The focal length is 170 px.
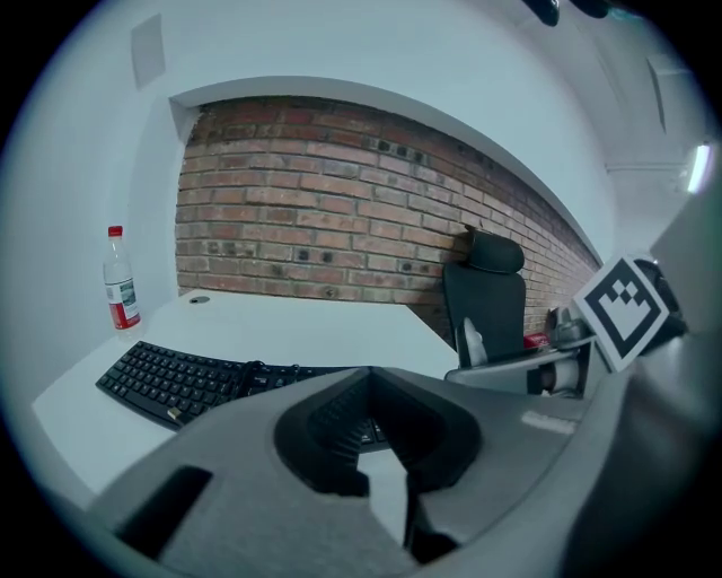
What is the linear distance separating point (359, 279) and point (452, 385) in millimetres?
530

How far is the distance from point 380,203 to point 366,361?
487 millimetres

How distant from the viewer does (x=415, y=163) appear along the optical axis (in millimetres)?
522

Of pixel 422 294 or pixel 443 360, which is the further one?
pixel 422 294

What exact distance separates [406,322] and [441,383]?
43.6 cm

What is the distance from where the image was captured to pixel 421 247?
1.999 ft

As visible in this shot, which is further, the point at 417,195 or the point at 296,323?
the point at 417,195

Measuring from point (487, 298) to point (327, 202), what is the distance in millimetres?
642

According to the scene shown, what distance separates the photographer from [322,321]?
1.440ft

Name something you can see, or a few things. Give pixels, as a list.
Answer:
- keyboard [181, 378]

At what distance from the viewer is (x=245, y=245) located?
483mm

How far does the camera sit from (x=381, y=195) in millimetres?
533

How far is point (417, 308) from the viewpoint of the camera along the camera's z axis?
67.5cm

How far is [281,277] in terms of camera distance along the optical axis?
53.6 cm

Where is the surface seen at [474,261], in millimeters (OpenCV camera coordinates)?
(380, -91, 528)

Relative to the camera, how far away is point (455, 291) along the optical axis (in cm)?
50.0

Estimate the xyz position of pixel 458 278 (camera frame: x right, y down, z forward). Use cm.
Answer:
(30.6, -3.1, 51.3)

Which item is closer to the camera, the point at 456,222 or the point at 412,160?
the point at 412,160
